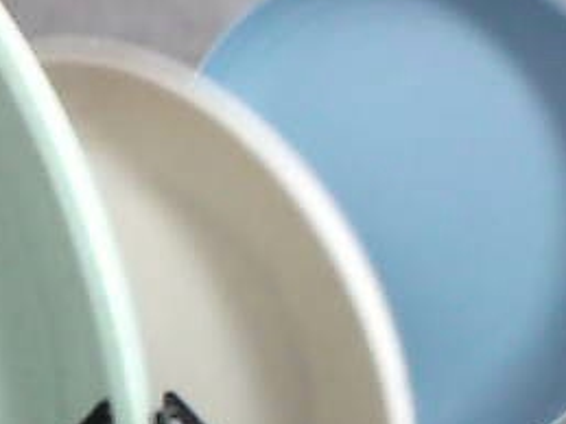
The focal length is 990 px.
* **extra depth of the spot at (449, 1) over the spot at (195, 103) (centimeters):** 16.1
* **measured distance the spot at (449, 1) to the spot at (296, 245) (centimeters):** 19.7
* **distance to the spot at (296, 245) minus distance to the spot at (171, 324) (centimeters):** -5.6
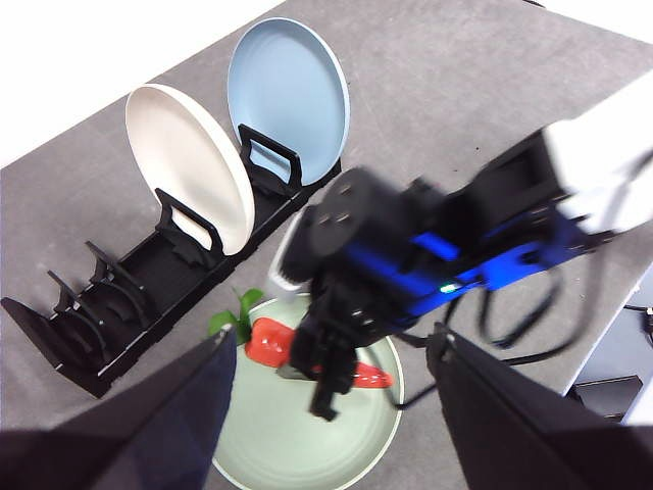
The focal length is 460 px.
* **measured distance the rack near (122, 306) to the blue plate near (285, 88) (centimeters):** 32.9
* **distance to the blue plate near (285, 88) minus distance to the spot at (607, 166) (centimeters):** 35.6
